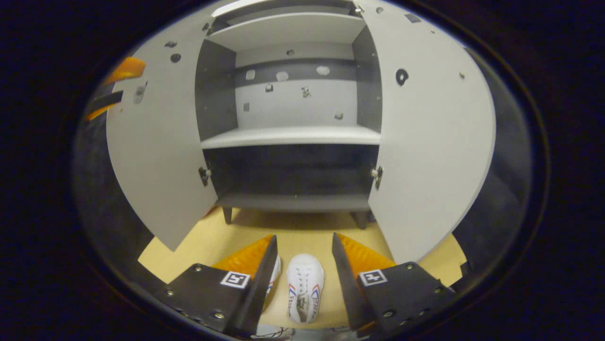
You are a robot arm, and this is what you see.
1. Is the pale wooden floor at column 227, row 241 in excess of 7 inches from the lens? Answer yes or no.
yes
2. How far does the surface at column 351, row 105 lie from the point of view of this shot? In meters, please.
0.529 meters
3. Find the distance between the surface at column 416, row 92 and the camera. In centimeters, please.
14.5 centimeters
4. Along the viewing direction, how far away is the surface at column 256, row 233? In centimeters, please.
43.2 centimeters
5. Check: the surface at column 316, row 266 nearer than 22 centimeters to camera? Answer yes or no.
no
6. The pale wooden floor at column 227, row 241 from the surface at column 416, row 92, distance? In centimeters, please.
60.0 centimeters
